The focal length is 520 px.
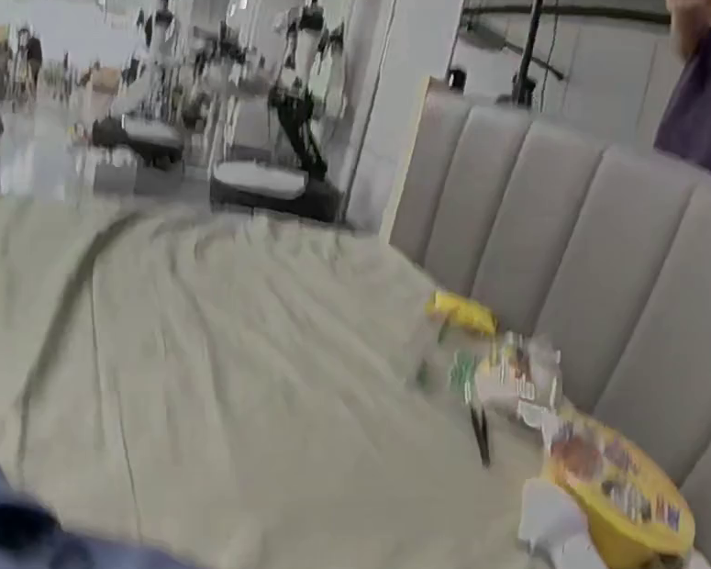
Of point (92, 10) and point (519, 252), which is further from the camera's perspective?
point (92, 10)

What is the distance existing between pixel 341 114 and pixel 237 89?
0.878 metres

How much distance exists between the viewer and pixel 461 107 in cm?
100.9

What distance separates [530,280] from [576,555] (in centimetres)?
48.7

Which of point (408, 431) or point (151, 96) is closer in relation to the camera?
point (408, 431)

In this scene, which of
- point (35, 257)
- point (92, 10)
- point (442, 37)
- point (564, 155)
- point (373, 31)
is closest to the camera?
point (35, 257)

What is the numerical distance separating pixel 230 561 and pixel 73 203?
0.768 metres

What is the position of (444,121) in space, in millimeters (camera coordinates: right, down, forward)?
(193, -324, 1045)

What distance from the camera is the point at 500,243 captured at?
0.872m

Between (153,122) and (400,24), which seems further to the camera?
(153,122)

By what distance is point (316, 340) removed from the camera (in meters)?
0.602

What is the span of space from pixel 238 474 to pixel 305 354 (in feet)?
0.723

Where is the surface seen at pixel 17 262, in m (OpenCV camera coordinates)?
(-0.398, -0.040, 0.536)

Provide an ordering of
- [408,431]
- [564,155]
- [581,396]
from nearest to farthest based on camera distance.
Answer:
[408,431]
[581,396]
[564,155]

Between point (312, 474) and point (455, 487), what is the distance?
0.137m

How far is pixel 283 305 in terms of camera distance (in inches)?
26.24

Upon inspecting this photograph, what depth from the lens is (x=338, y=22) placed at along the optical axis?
2.711 m

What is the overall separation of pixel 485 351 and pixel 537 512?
1.183ft

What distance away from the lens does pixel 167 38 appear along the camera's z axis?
11.438 ft

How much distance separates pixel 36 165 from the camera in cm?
335.9

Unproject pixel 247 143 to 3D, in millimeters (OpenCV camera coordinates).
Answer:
(-987, -1405, 5040)

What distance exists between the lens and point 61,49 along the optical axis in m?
5.556

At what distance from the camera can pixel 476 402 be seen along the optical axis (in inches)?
23.09
